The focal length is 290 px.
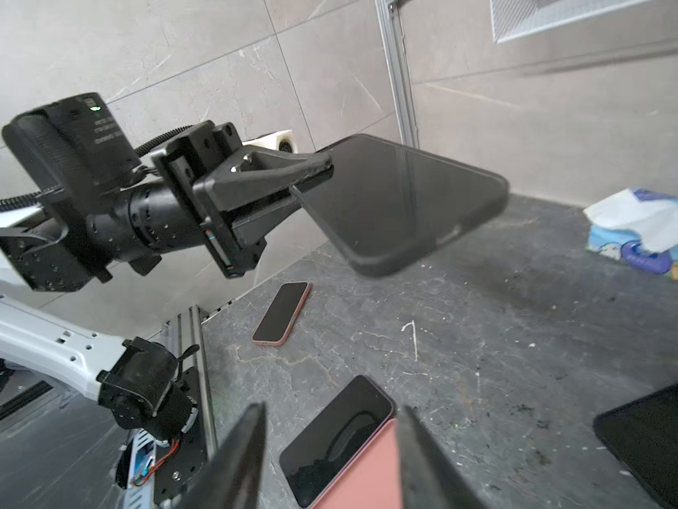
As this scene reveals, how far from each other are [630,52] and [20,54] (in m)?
0.916

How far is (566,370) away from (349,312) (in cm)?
30.4

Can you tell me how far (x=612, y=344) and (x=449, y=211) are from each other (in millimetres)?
369

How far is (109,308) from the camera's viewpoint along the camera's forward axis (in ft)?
2.055

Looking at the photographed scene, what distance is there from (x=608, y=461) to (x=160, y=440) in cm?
52.8

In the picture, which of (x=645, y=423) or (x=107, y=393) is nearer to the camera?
(x=645, y=423)

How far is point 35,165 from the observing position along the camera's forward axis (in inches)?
7.64

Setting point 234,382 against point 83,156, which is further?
point 234,382

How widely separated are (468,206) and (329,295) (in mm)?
467

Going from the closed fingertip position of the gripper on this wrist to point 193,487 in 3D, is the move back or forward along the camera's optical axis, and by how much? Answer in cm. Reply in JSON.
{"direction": "back", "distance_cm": 3.1}

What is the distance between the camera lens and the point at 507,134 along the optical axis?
1.999ft

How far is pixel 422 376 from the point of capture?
1.249 feet

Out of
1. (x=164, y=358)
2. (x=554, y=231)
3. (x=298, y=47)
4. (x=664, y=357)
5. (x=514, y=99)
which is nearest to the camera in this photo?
(x=664, y=357)

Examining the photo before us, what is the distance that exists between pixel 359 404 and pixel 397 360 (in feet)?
0.263

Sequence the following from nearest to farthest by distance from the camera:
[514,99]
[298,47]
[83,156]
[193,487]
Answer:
[193,487] → [83,156] → [514,99] → [298,47]

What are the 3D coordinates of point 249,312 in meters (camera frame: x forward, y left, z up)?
(0.611, 0.196, -0.119)

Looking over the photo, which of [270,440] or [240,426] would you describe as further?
[270,440]

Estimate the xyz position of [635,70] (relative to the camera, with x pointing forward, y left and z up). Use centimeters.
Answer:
(41.5, -41.6, 24.1)

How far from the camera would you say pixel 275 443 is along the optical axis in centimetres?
37.5

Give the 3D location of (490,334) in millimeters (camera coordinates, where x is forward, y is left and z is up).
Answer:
(395, -207, -103)

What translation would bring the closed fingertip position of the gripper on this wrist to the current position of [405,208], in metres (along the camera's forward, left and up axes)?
(0.035, -0.034, 0.070)

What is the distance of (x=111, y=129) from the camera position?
0.677ft

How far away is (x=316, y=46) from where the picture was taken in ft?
2.150

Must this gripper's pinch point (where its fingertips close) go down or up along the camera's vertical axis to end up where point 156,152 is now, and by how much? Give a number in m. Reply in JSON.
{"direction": "up", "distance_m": 0.109}

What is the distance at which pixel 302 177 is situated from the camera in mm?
189

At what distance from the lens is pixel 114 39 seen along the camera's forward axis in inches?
19.23

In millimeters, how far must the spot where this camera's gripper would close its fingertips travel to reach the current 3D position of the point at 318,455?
306
